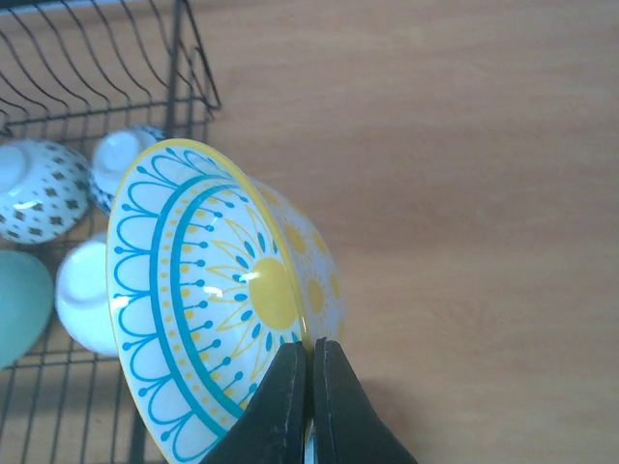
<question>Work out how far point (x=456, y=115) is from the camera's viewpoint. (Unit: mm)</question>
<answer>423</answer>
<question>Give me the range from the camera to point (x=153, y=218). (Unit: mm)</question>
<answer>162</answer>
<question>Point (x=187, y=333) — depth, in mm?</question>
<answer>174</answer>
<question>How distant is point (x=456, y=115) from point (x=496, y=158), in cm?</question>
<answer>6.6</answer>
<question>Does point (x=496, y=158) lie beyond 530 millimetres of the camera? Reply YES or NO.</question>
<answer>NO</answer>
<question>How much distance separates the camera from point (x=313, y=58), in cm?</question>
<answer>47.5</answer>
